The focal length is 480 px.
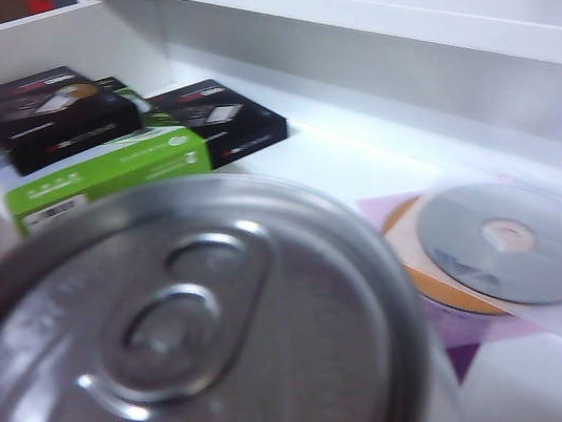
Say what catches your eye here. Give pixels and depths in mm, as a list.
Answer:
- CD (508,243): 319 mm
- green box (110,168): 343 mm

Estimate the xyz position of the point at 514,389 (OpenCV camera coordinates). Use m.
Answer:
(0.120, 0.092, 0.248)

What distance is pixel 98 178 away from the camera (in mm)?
335

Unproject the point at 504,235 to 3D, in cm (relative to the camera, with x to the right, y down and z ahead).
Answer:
(15.3, 1.7, 32.5)

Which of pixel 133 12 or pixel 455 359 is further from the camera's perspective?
pixel 133 12

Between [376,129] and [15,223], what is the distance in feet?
0.959

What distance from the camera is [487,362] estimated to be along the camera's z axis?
26.2 cm

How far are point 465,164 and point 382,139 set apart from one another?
0.076 m

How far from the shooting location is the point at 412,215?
0.353 m

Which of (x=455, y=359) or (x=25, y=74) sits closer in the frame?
(x=455, y=359)

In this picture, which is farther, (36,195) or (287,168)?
(287,168)

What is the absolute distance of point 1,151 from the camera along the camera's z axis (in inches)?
13.55

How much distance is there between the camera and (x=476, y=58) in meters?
0.343

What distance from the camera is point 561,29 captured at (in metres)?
0.222

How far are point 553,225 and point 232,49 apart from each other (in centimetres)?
34.0

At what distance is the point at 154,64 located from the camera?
1.802ft

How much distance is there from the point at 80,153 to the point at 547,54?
30.8cm

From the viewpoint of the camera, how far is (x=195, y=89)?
1.667 feet
